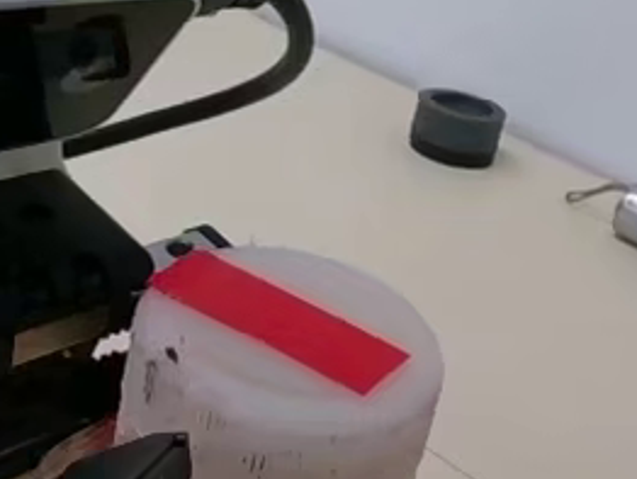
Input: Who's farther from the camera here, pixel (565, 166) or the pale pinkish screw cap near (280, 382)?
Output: pixel (565, 166)
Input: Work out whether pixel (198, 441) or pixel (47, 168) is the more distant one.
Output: pixel (47, 168)
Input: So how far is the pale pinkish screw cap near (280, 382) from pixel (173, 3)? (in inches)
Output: 2.4 in
